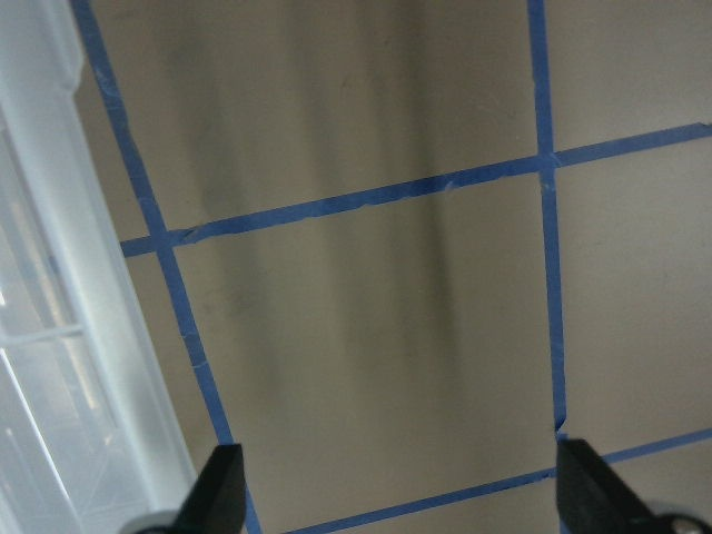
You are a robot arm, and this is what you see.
Input: please estimate depth for pixel (x=216, y=300)
Give it in cm. Digits only.
Output: 32.0
Input: does pixel (x=221, y=376) sit further than 56 cm away from the lens
Output: no
Input: Can you tell me which is farther away, pixel (x=661, y=386) or pixel (x=664, y=127)?
Output: pixel (x=661, y=386)
Input: Quick one: depth of pixel (x=240, y=92)? Give it in cm. Digits only.
Output: 28.3
Input: Looking at this photo, what's the depth of pixel (x=628, y=498)? Give it in cm. Digits only.
Output: 11.2
Input: What's the camera depth reading for pixel (x=293, y=398)? Give it in cm. Digits only.
Output: 34.9
Input: How far would I have to move to get from pixel (x=221, y=376) to pixel (x=661, y=386) in a straight line? Give it in cm. Digits only.
Output: 31.9
